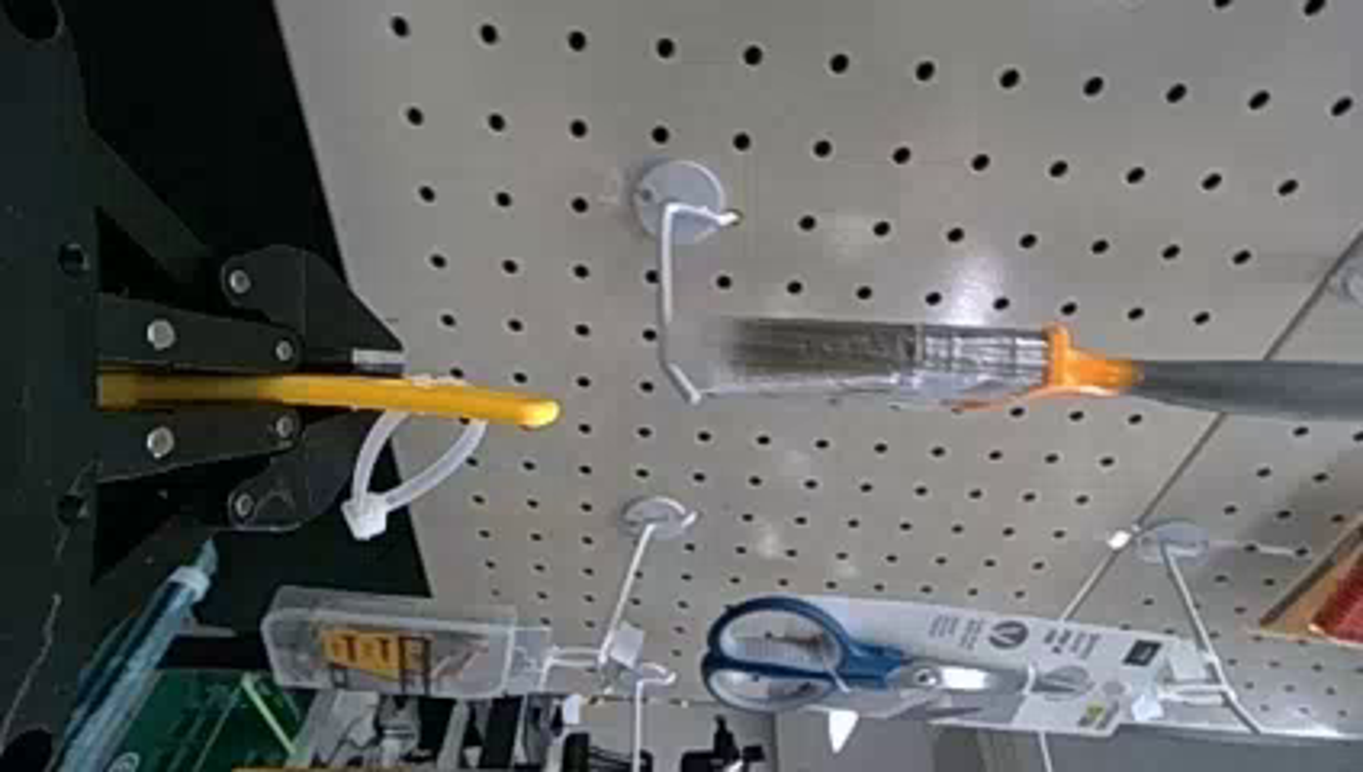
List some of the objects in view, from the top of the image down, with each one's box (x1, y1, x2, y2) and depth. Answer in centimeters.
1. white metal hook: [633, 161, 743, 405], 25.8 cm
2. white metal hook: [546, 495, 698, 685], 37.6 cm
3. white metal hook: [1138, 521, 1267, 737], 38.5 cm
4. clear plastic box: [260, 585, 518, 698], 28.8 cm
5. blue-handled scissors: [701, 595, 1032, 714], 29.1 cm

